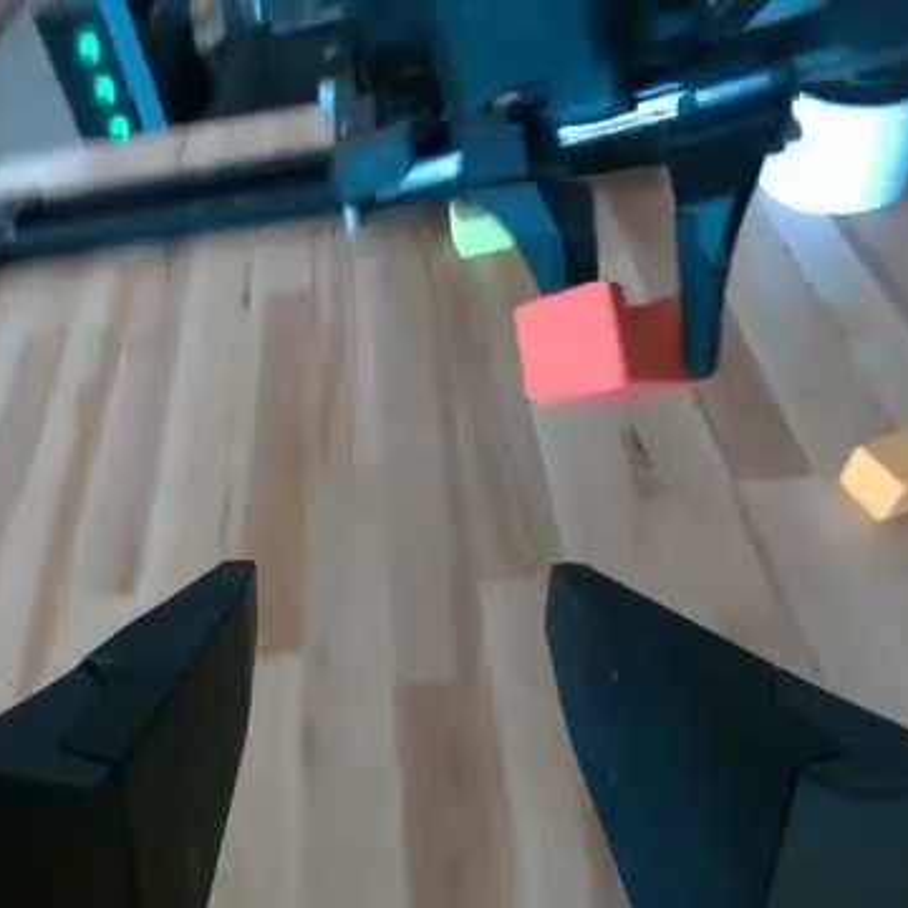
Should a gripper that must stay clear of the red block near <601, 344> avoid moving right from the cube near <899, 470>, as seen by the camera?
No
If the photo were rotated a quarter turn counterclockwise, would the cube near <899, 470> end up nearer the bottom or top?
Top
